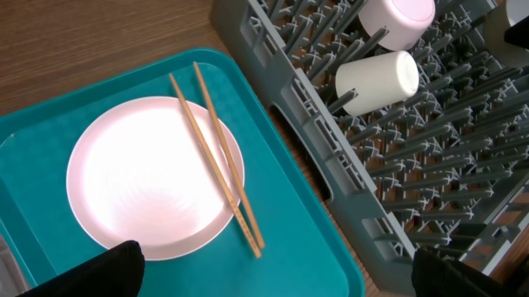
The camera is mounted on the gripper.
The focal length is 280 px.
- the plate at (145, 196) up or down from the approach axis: down
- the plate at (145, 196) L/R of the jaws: left
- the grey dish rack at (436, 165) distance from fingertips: 42 cm
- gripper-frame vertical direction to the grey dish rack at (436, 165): down
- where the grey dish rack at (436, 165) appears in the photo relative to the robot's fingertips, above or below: above
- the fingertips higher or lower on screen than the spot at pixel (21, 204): lower
